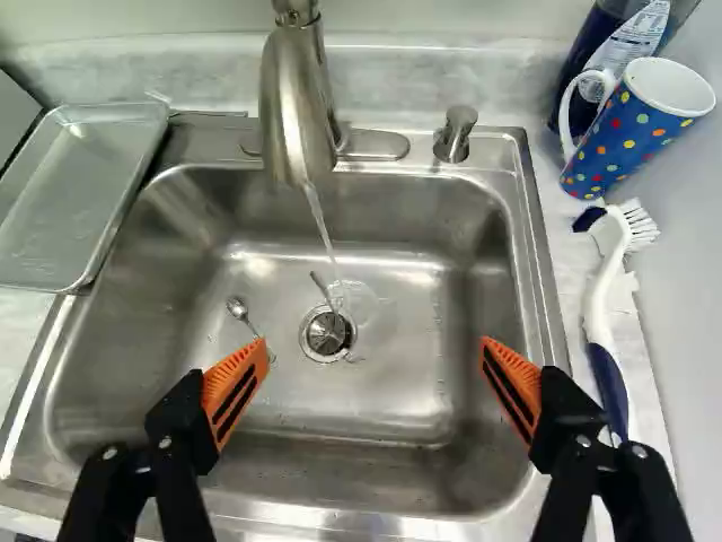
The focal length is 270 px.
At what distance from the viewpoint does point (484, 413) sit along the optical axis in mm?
380

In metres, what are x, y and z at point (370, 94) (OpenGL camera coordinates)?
(-0.001, 0.295, -0.422)

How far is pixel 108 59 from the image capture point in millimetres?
389

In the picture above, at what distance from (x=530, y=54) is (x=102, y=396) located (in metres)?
0.740

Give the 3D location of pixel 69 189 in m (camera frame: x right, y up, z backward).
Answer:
(-0.465, 0.143, -0.401)

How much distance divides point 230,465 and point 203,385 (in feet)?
0.981

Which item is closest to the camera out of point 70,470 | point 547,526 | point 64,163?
point 547,526

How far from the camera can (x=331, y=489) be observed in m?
0.297

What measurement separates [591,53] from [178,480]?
498 mm

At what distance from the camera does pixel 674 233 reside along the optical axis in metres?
0.281

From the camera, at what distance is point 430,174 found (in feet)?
1.330

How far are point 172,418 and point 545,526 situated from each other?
5.40 inches

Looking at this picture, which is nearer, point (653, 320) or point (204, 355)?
point (653, 320)

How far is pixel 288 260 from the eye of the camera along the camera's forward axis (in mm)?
574

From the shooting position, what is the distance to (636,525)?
0.267 ft

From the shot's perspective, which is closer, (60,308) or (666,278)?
(666,278)

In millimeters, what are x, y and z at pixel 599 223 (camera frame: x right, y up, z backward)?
(287, 74, -333)

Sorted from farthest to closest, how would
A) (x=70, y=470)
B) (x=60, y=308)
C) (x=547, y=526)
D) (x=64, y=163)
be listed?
(x=64, y=163), (x=60, y=308), (x=70, y=470), (x=547, y=526)

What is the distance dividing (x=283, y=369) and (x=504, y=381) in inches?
17.77

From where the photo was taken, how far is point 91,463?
0.307 ft

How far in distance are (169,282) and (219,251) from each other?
12.1 cm

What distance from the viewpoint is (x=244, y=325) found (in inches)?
21.18

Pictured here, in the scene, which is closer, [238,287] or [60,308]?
[60,308]
